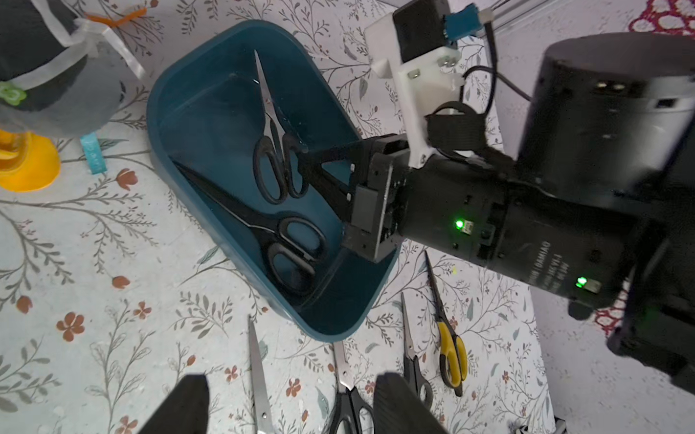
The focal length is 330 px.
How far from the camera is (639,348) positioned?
7.05 inches

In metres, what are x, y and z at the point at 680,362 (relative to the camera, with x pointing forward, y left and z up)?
(0.172, -0.145, -0.060)

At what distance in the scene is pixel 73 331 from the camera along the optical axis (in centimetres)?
19.8

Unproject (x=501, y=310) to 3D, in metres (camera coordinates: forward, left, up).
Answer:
(0.594, -0.248, -0.143)

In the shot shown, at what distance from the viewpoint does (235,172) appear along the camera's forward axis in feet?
0.924

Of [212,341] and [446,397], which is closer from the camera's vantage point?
[212,341]

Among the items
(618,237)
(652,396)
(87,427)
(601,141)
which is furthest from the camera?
(652,396)

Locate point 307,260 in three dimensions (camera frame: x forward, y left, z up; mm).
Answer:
(320, 42, -39)

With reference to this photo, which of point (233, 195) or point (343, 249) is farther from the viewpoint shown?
point (343, 249)

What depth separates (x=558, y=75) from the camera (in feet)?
0.502

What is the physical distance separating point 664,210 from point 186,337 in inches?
11.24

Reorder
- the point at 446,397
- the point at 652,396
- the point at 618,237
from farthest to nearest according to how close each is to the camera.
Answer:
the point at 652,396 > the point at 446,397 > the point at 618,237

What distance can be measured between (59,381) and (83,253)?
0.256 ft

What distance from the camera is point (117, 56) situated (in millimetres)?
184

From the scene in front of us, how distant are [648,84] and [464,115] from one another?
0.248ft

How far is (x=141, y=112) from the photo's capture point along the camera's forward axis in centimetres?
23.7

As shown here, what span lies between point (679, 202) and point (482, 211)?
74 millimetres

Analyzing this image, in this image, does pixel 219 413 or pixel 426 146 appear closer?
pixel 426 146

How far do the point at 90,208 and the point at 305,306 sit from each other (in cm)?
19.6

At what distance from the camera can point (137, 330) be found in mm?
224

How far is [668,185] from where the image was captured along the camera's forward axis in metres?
0.149

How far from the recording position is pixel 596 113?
0.148 metres

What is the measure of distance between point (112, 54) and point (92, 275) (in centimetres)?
14.0
